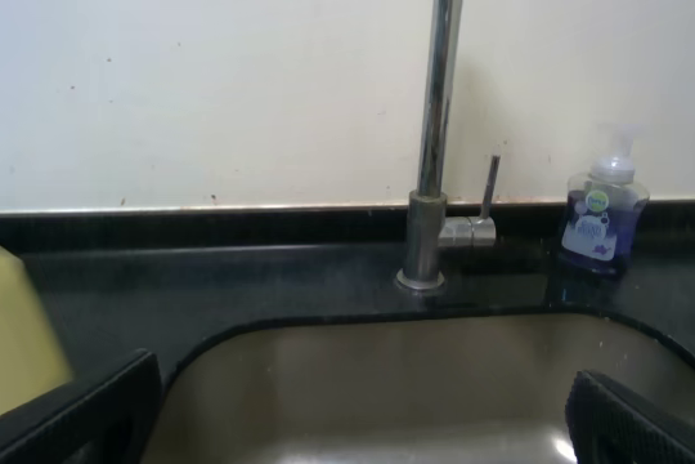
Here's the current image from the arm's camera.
> How far do I need to slide sideways to line up with the soap bottle near (606, 197), in meters? Return JSON. Count left as positive.
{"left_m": -0.254}
> How far forward must the end effector still travel before its fingertips draw even with the faucet, in meters? Return JSON.
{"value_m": 0.290}
> How much left-right adjustment before the fingers are lined up with the faucet, in meters? Return JSON. Count left as positive.
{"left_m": -0.064}
